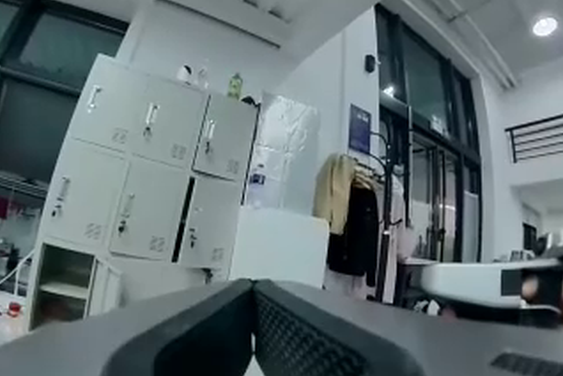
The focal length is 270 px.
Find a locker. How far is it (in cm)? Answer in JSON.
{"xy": [229, 123], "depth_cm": 140.9}
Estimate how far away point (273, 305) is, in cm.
9.3
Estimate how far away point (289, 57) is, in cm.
225.6
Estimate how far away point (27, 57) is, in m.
1.725
